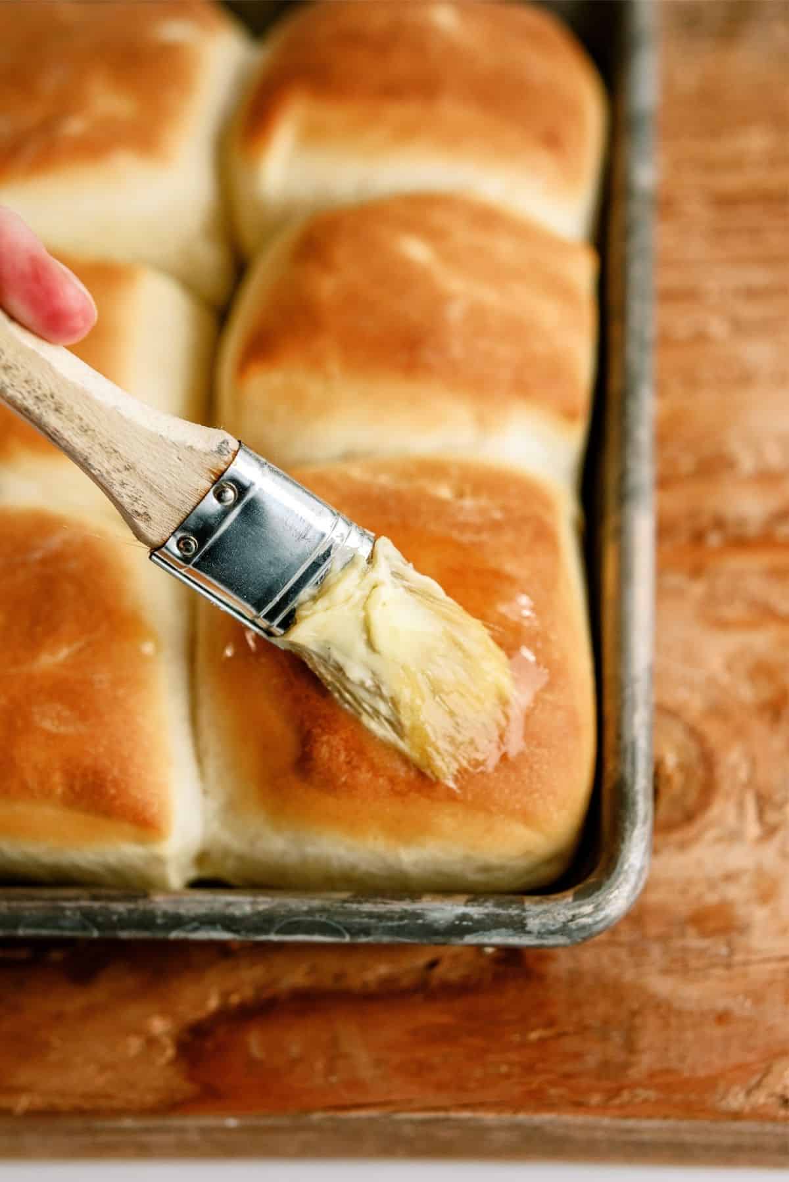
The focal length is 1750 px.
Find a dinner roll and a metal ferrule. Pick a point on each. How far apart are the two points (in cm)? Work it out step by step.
Dinner roll: pixel (363, 780), depth: about 31.9 cm
Metal ferrule: pixel (259, 543), depth: about 29.6 cm
Gap across the image: about 4.6 cm
Depth gap = 31.9 - 29.6 = 2.3 cm
Distance = sqrt(gap across the image^2 + depth gap^2) = sqrt(4.6^2 + 2.3^2) = 5.1 cm
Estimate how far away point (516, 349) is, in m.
0.369
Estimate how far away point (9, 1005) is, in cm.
33.6
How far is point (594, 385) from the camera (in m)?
0.388
